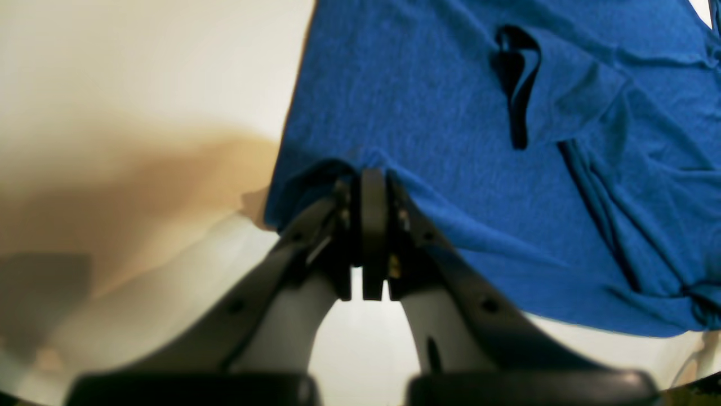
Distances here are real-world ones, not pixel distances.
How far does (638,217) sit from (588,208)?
0.059 m

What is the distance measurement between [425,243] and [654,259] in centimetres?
32.9

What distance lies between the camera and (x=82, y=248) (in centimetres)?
13.9

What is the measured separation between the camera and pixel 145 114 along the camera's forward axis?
145 millimetres

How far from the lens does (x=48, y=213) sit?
0.134m

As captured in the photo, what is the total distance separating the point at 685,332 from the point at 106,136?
525 mm

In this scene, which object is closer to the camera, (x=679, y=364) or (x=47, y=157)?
(x=47, y=157)

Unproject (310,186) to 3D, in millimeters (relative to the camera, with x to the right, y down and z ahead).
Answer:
(-31, -11, 169)

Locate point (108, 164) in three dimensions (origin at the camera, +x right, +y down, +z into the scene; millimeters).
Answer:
(-120, -19, 141)

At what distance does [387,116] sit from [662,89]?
11.47 inches

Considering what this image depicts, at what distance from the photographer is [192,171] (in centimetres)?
15.3

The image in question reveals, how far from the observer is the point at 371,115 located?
0.604ft

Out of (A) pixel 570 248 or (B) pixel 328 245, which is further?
(A) pixel 570 248

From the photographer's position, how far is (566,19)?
0.746 feet

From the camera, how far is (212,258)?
0.157m

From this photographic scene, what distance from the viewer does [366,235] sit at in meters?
0.096

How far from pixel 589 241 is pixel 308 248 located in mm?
272

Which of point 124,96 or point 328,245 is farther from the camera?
point 124,96

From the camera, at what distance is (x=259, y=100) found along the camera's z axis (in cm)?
16.2

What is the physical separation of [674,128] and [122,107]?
432mm

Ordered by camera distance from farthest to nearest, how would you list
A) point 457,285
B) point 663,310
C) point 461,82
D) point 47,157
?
1. point 663,310
2. point 461,82
3. point 47,157
4. point 457,285

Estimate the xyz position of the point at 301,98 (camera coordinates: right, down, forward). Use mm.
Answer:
(-36, -59, 169)

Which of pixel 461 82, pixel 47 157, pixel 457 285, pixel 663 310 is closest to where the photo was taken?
pixel 457 285
